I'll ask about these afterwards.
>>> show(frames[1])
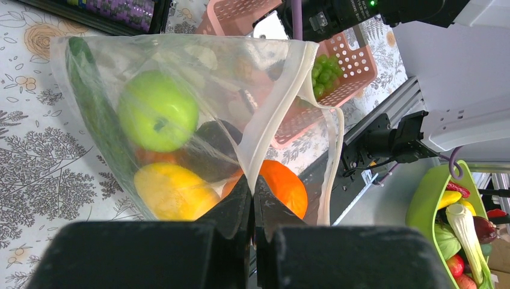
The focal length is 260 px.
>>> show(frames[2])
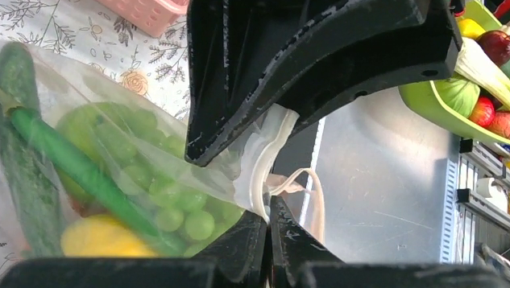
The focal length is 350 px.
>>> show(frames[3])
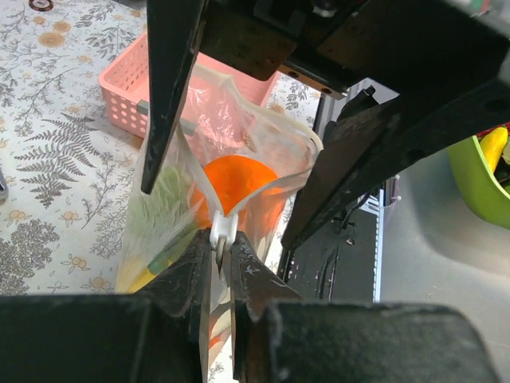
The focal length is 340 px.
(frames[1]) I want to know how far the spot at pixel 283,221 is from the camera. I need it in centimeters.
Approx. 8.4 centimetres

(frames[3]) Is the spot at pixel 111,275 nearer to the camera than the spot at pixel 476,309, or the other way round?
The spot at pixel 111,275

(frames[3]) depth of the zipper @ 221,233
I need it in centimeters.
Approx. 12.7 centimetres

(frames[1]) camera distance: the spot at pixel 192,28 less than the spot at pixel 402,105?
Yes

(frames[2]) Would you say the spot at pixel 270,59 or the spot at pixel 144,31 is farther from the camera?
The spot at pixel 144,31

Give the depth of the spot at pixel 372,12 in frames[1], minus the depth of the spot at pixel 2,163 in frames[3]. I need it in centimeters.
-13.0 centimetres

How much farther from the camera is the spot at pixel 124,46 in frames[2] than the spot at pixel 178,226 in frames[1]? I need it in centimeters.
34.5 centimetres

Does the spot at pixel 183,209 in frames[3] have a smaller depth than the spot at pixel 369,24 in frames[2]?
No

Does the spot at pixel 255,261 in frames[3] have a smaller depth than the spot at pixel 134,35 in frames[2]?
Yes

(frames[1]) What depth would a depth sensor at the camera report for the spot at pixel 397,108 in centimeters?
Approx. 68.5 centimetres

